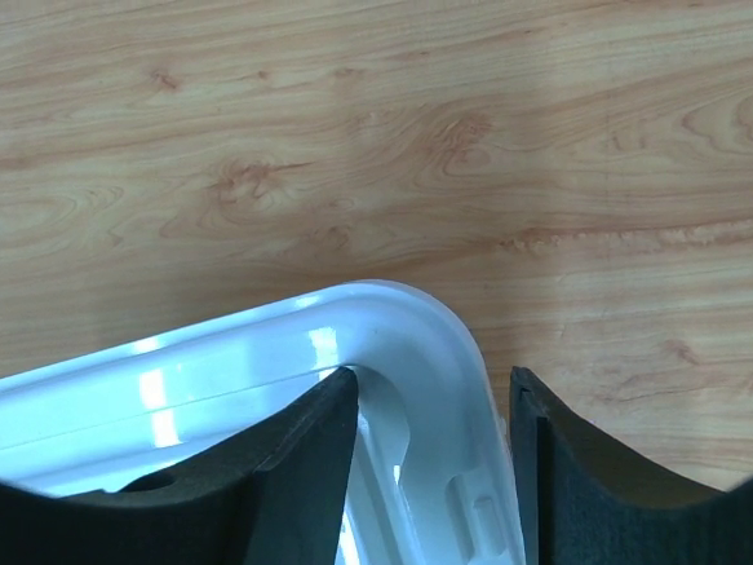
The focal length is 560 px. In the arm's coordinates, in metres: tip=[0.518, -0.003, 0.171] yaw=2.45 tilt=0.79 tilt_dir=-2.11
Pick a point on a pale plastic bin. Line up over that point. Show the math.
Pale plastic bin: pixel (70, 427)
Going straight down, the gripper lands at: (432, 380)
Error right in the image ≈ -0.101 m
Error up in the image ≈ -0.015 m
Image right, in the arm's axes = (cos(yaw), sin(yaw)) = (cos(2.45), sin(2.45)) = (-0.770, 0.638)
Image up, in the arm's axes = (-sin(yaw), cos(yaw)) = (-0.638, -0.770)
Move = error right × image right + error up × image up = -0.101 × (-0.770, 0.638) + (-0.015) × (-0.638, -0.770) = (0.087, -0.053) m
New position = tip + move = (0.518, -0.003) + (0.087, -0.053) = (0.605, -0.056) m
Distance to move = √(0.087² + (-0.053)²) = 0.102 m
Lined up before the move (within 0.02 m)? 0.102 ≥ 0.02, so no
